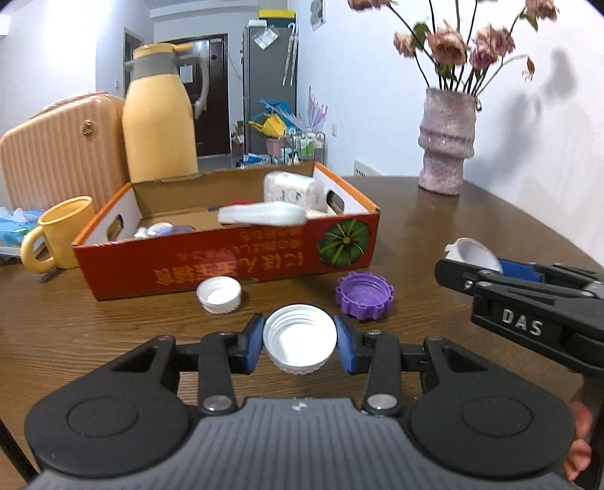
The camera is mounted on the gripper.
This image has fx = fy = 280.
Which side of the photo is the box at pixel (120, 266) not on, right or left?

right

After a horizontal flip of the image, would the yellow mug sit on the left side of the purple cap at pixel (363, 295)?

no

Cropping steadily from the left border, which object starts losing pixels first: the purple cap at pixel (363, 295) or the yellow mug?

the yellow mug

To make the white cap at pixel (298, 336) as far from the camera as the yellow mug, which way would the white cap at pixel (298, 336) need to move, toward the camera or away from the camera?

away from the camera

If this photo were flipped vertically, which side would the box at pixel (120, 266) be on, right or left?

left

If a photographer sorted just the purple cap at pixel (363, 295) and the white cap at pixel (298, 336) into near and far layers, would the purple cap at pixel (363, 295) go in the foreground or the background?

the background

